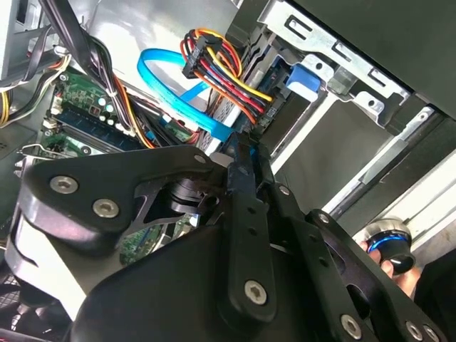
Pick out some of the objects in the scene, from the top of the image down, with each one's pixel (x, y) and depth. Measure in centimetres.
- metal drive bracket: [281, 18], 11.8 cm
- multicolored power cable: [222, 71], 14.7 cm
- blue plastic latch: [301, 81], 14.0 cm
- green circuit board: [76, 89], 29.1 cm
- metal drive bracket: [372, 106], 14.9 cm
- green circuit board: [183, 135], 32.1 cm
- green circuit board: [59, 142], 32.2 cm
- green circuit board: [136, 246], 40.4 cm

